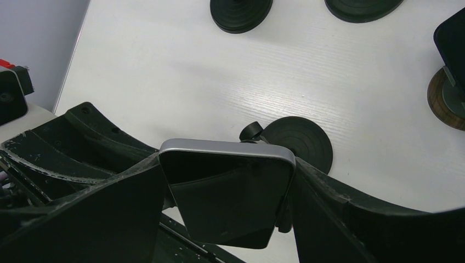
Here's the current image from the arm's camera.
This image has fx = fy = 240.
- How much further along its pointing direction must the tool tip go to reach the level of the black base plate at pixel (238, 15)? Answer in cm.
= 32.3
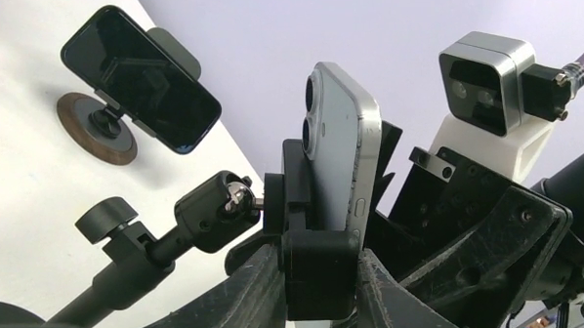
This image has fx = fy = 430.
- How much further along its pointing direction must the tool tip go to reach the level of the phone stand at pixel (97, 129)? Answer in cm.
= 26.2
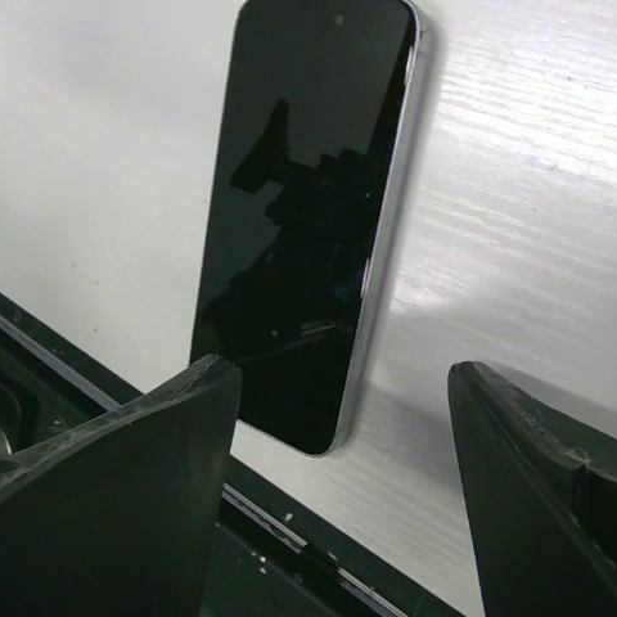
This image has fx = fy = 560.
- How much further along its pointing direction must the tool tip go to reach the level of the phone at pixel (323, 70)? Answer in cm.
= 8.8
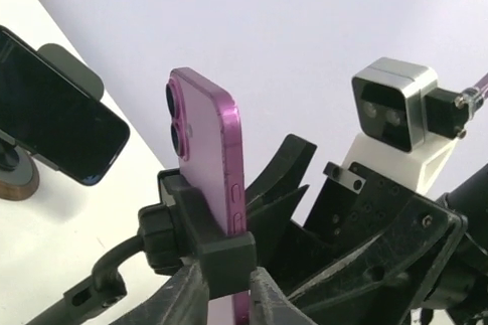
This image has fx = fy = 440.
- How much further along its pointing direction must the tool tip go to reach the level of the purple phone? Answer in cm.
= 5.8
